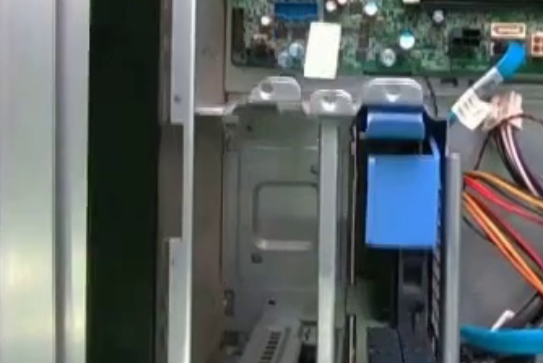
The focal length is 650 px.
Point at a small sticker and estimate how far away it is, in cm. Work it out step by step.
Pixel: (322, 49)
Edge pixels: (319, 78), (325, 21)
Apparent size = sqrt((325 - 319)^2 + (78 - 21)^2) = 57 px
Real size: about 2.5 cm
Distance from the camera = focal length * real size / apparent size = 650 * 2.5 / 57 = 28.5 cm
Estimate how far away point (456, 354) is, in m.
0.197
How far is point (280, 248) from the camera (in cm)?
34.2
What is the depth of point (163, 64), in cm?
17.3
